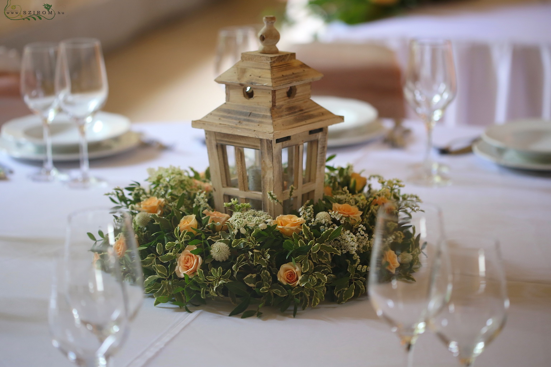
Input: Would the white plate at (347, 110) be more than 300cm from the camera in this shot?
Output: No.
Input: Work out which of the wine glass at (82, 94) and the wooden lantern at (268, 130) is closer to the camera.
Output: The wooden lantern.
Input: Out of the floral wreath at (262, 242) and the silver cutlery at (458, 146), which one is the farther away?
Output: The silver cutlery.
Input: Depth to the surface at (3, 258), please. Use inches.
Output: 41.5in.
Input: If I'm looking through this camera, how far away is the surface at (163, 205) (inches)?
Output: 40.5in.
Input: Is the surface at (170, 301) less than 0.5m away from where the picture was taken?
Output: No.
